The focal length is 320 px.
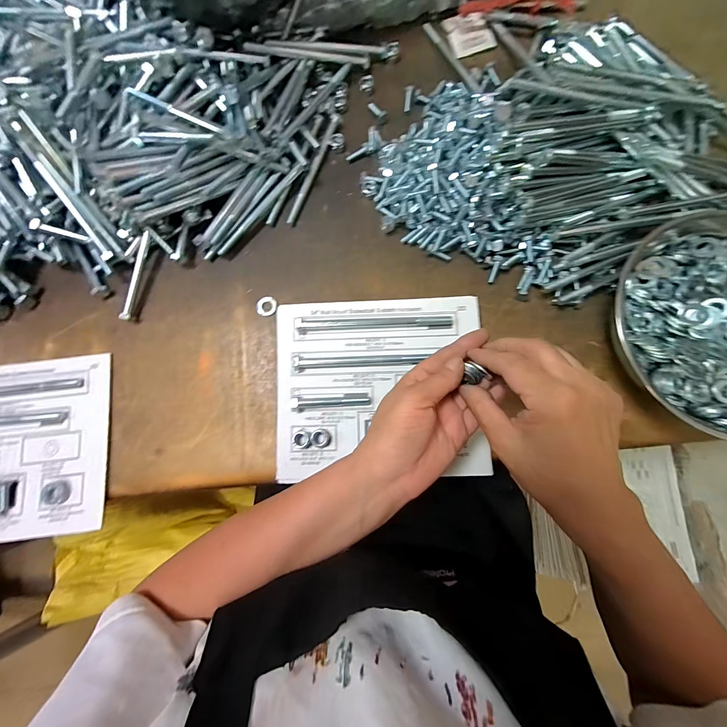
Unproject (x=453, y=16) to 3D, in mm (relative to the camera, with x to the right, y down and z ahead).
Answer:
(124, -477, 439)

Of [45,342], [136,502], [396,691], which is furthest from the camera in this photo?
[136,502]

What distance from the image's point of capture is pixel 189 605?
0.23 meters

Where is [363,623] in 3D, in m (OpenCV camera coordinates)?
(0.000, 0.160, 0.197)

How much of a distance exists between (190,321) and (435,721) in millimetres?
407

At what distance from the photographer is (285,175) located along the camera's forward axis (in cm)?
39.5

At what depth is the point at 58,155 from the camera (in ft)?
1.11

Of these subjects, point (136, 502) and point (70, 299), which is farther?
point (136, 502)

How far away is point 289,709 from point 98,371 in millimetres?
386

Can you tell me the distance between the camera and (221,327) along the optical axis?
38.4 centimetres

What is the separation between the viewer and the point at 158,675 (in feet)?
0.61

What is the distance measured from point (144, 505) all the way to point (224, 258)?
62.8 cm

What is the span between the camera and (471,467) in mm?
325

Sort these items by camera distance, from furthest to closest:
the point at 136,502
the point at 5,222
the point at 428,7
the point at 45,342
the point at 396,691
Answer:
the point at 136,502 → the point at 428,7 → the point at 45,342 → the point at 5,222 → the point at 396,691

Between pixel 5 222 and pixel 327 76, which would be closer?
pixel 5 222

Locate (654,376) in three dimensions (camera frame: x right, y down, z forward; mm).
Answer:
(294, 13, 323)

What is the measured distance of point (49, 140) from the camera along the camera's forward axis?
0.33m

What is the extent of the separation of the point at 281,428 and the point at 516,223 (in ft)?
1.12

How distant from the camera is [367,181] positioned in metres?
0.40

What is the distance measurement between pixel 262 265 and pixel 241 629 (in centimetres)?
34.9

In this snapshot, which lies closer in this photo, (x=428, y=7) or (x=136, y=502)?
(x=428, y=7)

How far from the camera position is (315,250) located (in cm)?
39.4

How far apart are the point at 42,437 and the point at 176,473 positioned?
0.16 m
